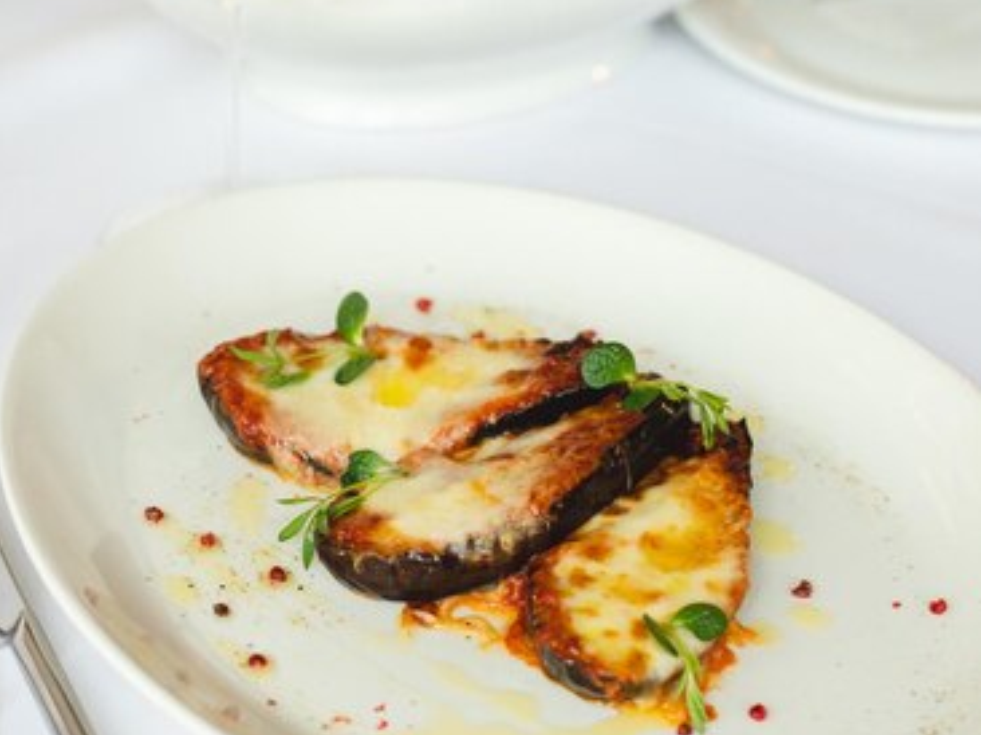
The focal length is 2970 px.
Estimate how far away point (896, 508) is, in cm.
89.8
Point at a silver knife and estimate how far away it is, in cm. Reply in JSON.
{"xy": [41, 669], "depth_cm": 82.8}
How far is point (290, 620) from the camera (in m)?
0.854
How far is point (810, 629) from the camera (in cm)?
84.8
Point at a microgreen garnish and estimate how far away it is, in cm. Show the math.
Pixel: (652, 390)
Edge pixels: (582, 358), (730, 422)
Span in the image = sqrt((730 - 582)**2 + (422 - 358)**2) = 161 px
Actual span ~ 4.8 cm
Distance from the camera = focal length * actual span / span in the image = 2970 * 4.8 / 161 = 88.5 cm
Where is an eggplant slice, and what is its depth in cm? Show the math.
Pixel: (387, 395)
Edge pixels: (210, 406), (601, 395)
Span in the image = sqrt((601 - 210)**2 + (406 - 395)**2) = 391 px
Actual span ~ 12.0 cm
Distance from the camera = focal length * actual span / span in the image = 2970 * 12.0 / 391 = 91.2 cm
